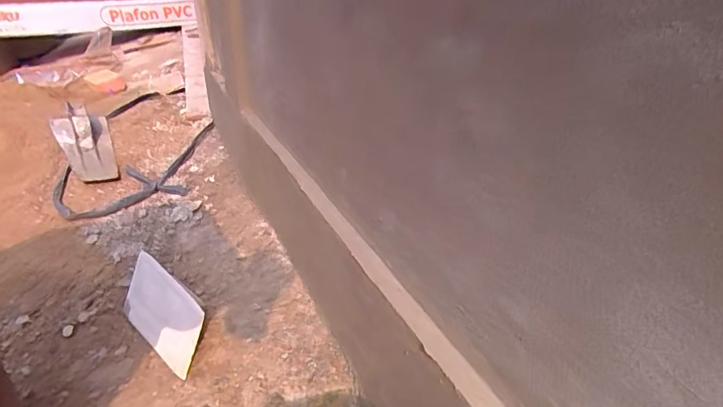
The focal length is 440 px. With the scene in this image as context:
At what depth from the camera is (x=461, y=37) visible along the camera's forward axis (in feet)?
0.73

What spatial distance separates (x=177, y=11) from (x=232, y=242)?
56.27 inches

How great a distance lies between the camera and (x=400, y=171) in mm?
330

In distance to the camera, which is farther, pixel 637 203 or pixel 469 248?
pixel 469 248

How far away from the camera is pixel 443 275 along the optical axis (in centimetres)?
28.6

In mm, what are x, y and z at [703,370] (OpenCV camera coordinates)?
(118, 58, 152)

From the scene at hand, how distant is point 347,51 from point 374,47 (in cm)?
4.3

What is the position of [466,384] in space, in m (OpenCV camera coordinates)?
(0.064, 0.110, 0.267)

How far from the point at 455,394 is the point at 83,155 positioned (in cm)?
80.9

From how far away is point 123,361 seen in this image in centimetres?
49.6

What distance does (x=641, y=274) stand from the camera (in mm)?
162

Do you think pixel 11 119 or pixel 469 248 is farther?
pixel 11 119

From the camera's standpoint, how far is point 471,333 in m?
0.27

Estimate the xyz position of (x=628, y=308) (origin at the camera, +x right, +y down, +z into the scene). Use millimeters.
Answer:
(104, 41, 171)

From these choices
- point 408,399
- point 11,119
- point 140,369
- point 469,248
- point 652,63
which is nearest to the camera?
point 652,63

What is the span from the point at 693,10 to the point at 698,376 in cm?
12.2

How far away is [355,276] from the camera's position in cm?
37.9

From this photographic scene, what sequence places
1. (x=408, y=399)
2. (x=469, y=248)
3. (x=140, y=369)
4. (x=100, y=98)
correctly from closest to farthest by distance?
1. (x=469, y=248)
2. (x=408, y=399)
3. (x=140, y=369)
4. (x=100, y=98)

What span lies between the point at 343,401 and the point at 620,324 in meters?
0.33

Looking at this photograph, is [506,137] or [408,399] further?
[408,399]

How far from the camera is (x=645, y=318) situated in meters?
0.17

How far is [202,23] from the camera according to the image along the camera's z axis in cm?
81.8

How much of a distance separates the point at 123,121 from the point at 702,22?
1.03 meters
